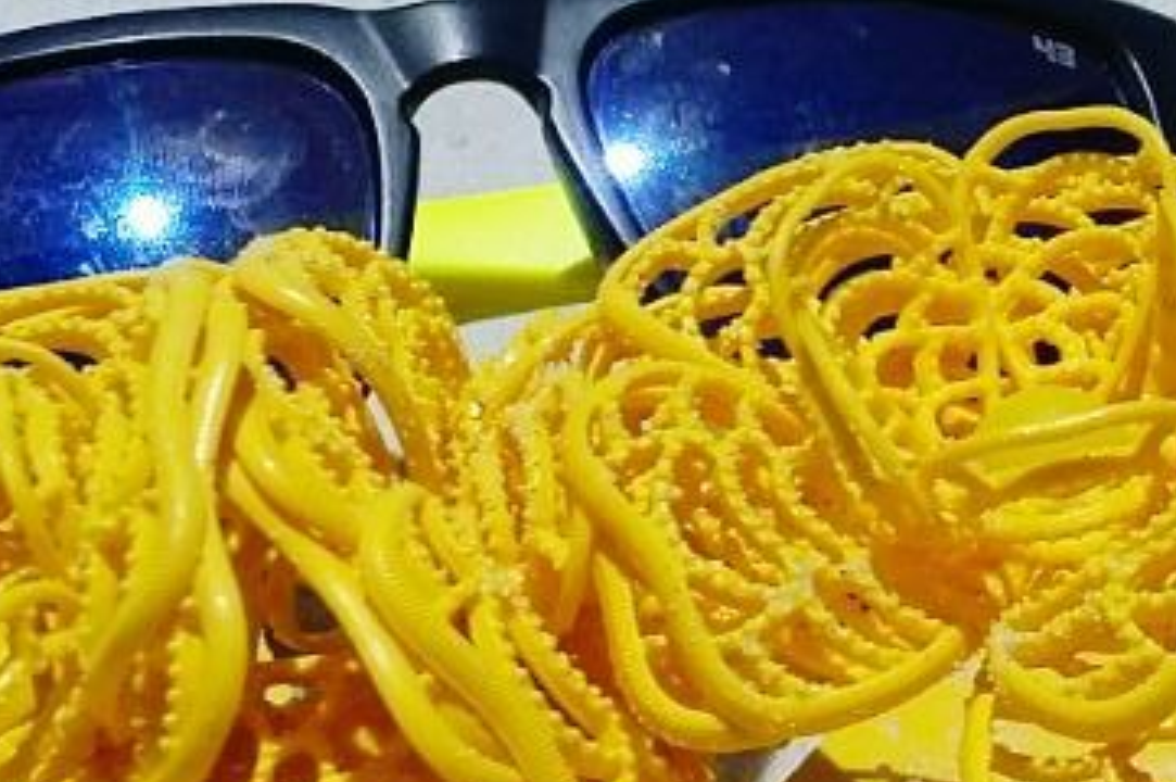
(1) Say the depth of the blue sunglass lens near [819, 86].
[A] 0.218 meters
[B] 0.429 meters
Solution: [B] 0.429 meters
